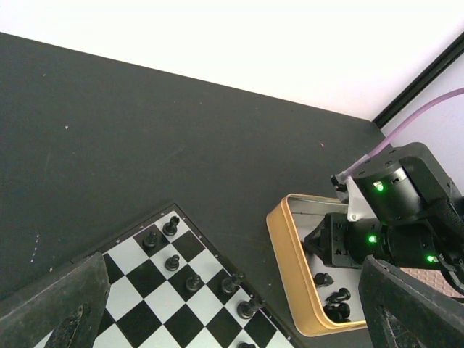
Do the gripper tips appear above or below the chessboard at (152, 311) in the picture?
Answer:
above
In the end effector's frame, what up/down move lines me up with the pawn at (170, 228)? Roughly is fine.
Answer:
down: 13 centimeters
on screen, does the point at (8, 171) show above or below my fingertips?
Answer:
above
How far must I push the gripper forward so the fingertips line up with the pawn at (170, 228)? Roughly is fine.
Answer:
21 centimeters
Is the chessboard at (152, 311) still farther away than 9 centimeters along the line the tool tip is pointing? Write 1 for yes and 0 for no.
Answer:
1
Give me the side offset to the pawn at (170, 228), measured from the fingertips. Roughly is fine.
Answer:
left: 8 centimeters
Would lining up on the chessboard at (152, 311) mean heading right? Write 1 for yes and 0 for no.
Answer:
0
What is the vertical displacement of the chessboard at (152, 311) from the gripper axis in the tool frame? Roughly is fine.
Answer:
down: 18 centimeters
